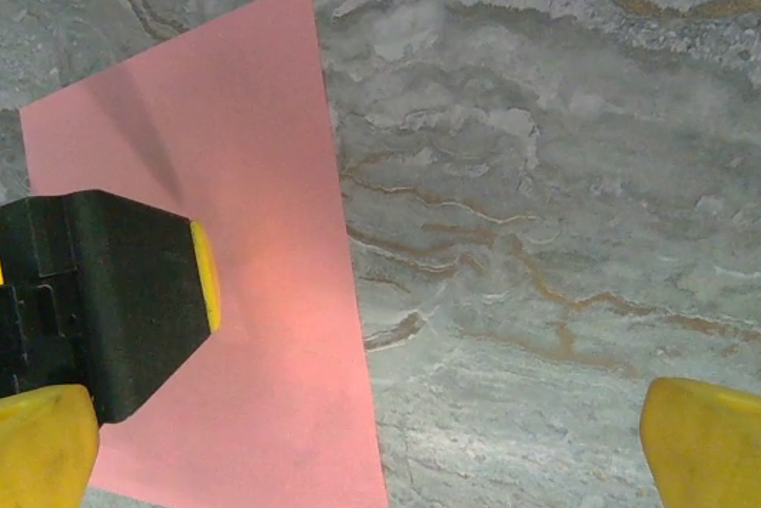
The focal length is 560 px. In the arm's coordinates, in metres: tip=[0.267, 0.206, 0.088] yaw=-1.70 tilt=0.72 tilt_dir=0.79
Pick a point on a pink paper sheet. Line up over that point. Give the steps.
Pink paper sheet: at (208, 129)
Where the gripper would land: (520, 318)
Gap right in the image ≈ -0.121 m
Gap up in the image ≈ 0.059 m
Image right, in the arm's axes = (cos(yaw), sin(yaw)) = (cos(-1.70), sin(-1.70)) = (-0.129, -0.992)
Image up, in the arm's axes = (-sin(yaw), cos(yaw)) = (0.992, -0.129)
Move = gap right × image right + gap up × image up = -0.121 × (-0.129, -0.992) + 0.059 × (0.992, -0.129) = (0.074, 0.112) m
Target = tip + move = (0.267, 0.206) + (0.074, 0.112) = (0.341, 0.318) m
Distance to move = √(0.074² + 0.112²) = 0.134 m
Lined up to begin with (within 0.02 m)? 0.134 ≥ 0.02, so no
